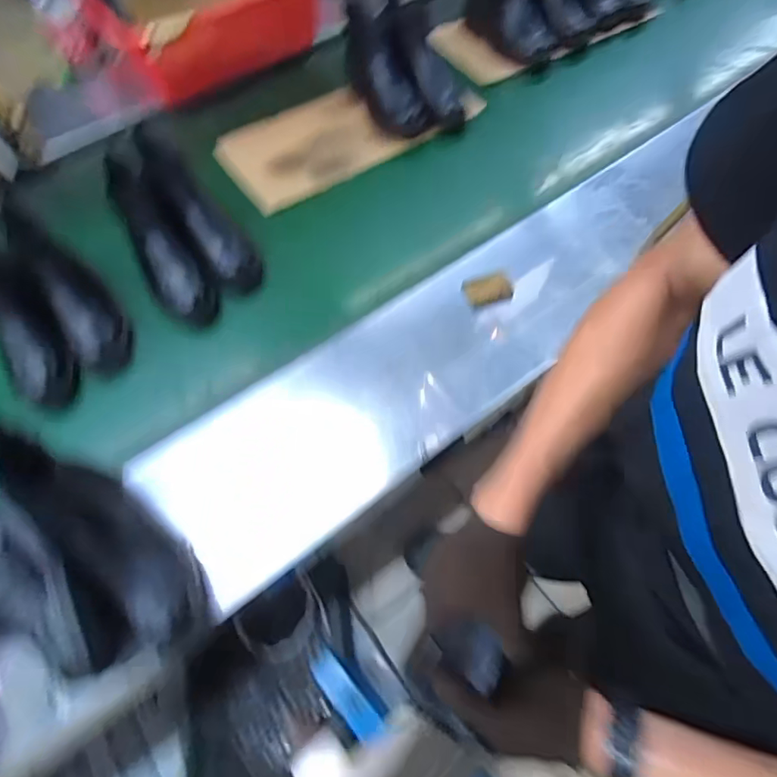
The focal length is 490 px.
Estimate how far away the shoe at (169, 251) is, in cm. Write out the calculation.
Edge pixels: (103, 162), (212, 323)
Physical size parallel to the image plane ~ 30.7 cm
Apparent size = sqrt((212 - 103)**2 + (323 - 162)**2) = 194 px
Depth = focal length * physical size / apparent size = 490 * 30.7 / 194 = 77.5 cm
